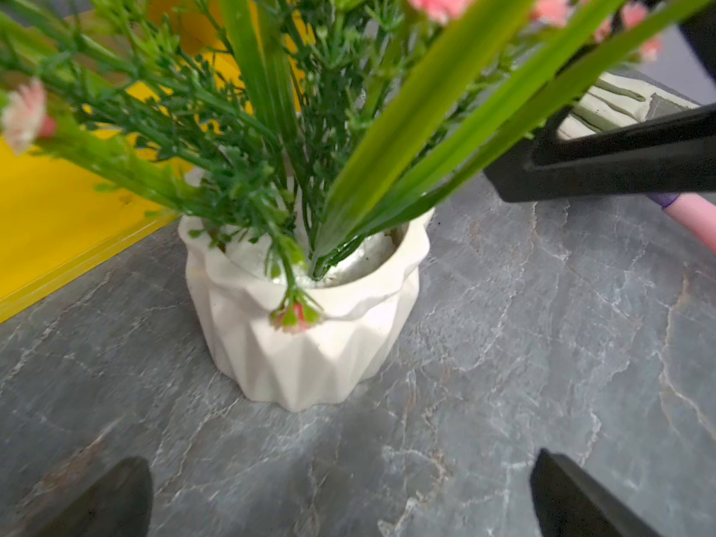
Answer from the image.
The spot at pixel (228, 282) and the spot at pixel (227, 451): distance? Give it in meters. Digits only.
0.07

How far is the spot at pixel (42, 308) from me, looking through this camera? Give it in meters. Digits only.
0.17

nearer the camera? the spot at pixel (228, 282) or the spot at pixel (109, 359)
spot at pixel (228, 282)

Work out how far the spot at pixel (227, 451) is from the camera's viewpoint. Give it in meters. Digits only.
0.15

Depth estimate for the spot at pixel (65, 297), please. Give it in meters. Digits only.
0.18

